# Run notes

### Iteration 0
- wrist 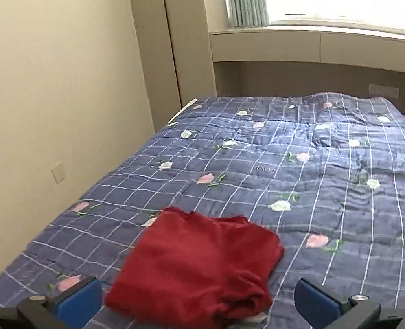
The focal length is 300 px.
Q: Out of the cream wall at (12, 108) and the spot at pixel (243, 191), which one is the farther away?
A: The cream wall at (12, 108)
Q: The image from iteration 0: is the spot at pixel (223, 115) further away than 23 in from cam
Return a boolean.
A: True
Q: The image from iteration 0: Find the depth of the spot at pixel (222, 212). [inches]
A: 27.2 in

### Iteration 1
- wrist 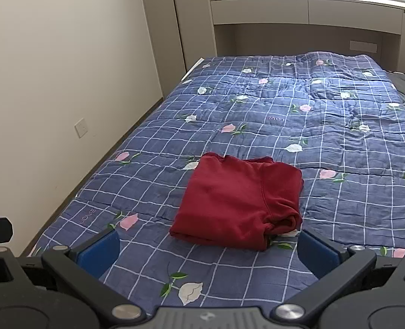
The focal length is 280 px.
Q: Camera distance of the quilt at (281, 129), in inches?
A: 34.2 in
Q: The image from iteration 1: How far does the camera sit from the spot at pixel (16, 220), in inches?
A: 47.9 in
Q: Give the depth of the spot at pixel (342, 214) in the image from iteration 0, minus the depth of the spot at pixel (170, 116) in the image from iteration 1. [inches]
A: -16.9 in
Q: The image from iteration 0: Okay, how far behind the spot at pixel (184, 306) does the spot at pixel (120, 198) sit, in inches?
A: 15.2 in
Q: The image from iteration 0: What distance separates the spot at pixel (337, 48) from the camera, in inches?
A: 63.2 in
